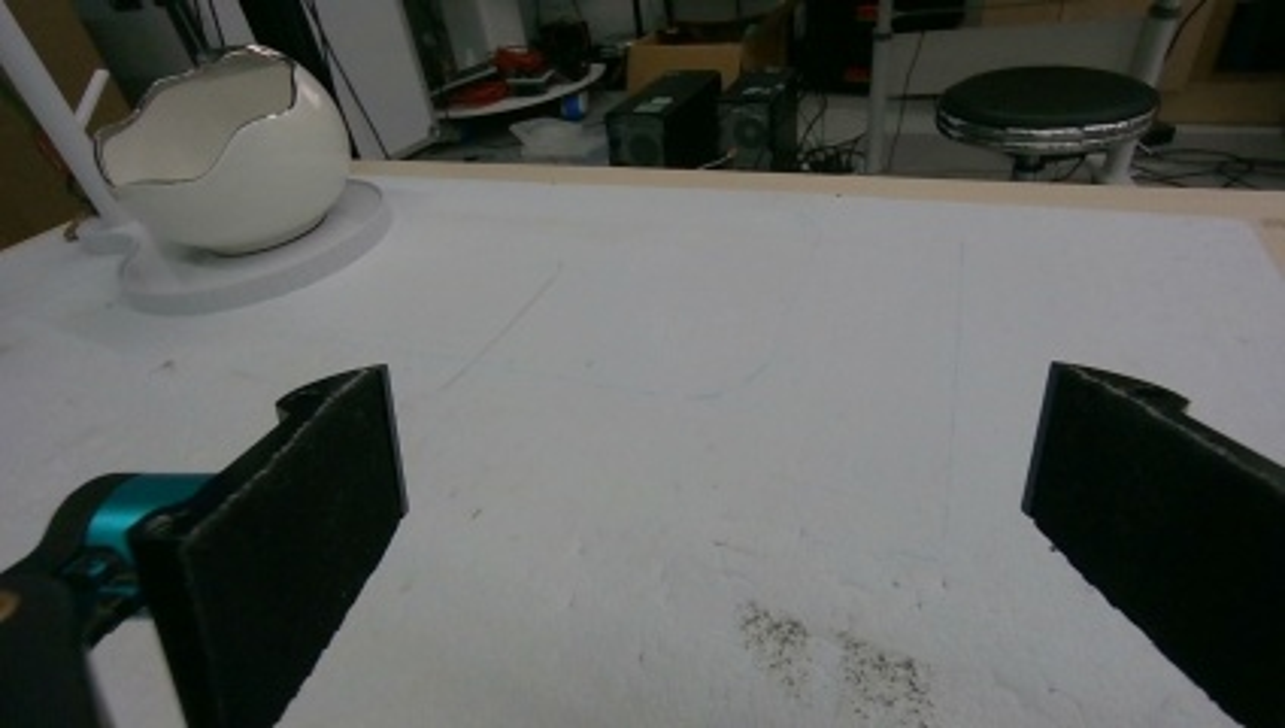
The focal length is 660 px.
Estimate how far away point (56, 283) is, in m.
0.444
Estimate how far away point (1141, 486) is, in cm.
7.3
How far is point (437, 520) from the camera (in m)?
0.229
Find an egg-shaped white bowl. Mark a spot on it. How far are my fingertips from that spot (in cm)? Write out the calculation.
Where the fingertips would meet: pixel (693, 401), depth ≈ 11.2 cm
Egg-shaped white bowl: pixel (225, 162), depth ≈ 35.4 cm
Ahead = object depth - fingertip depth = 35.4 - 11.2 = 24.2 cm
Right of the fingertips ≈ -23.4 cm
Down from the fingertips ≈ -11.5 cm
Straight-line distance = sqrt(ahead^2 + right^2 + down^2) = sqrt(24.2^2 + (-23.4)^2 + (-11.5)^2) = 35.6 cm
